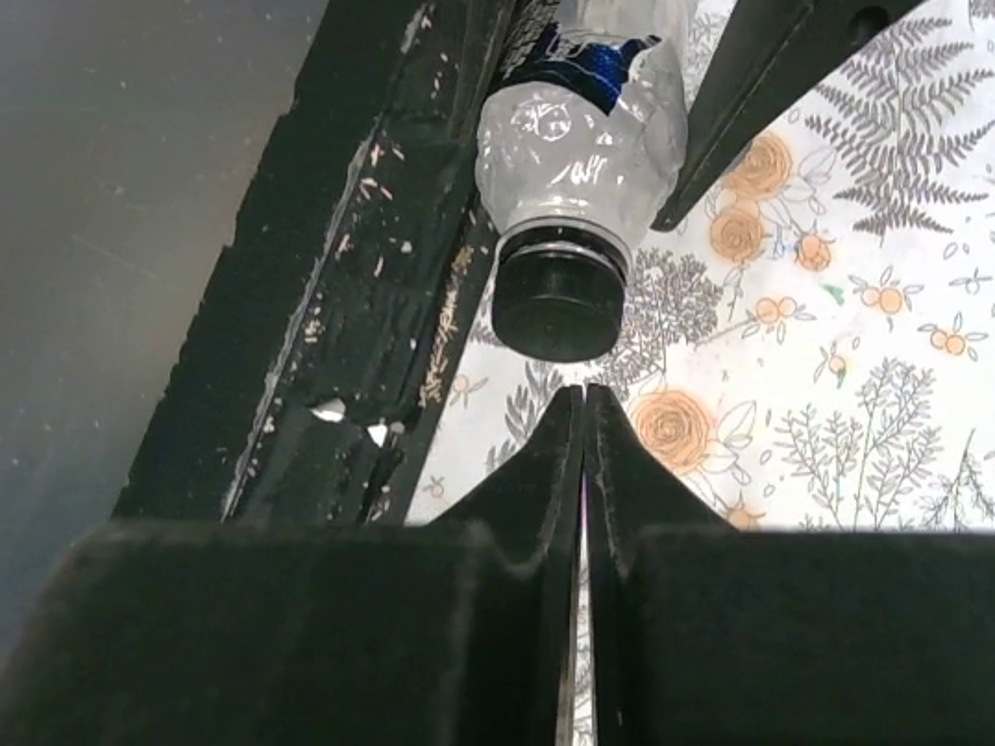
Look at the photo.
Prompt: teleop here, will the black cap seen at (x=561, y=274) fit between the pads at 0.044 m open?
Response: Yes.

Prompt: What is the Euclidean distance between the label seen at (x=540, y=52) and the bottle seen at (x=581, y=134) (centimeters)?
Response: Roughly 2.6 cm.

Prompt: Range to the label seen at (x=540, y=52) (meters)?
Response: Roughly 0.174 m.

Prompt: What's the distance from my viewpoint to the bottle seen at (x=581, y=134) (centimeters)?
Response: Roughly 16.4 cm.

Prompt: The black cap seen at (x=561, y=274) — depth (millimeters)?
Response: Roughly 155 mm.

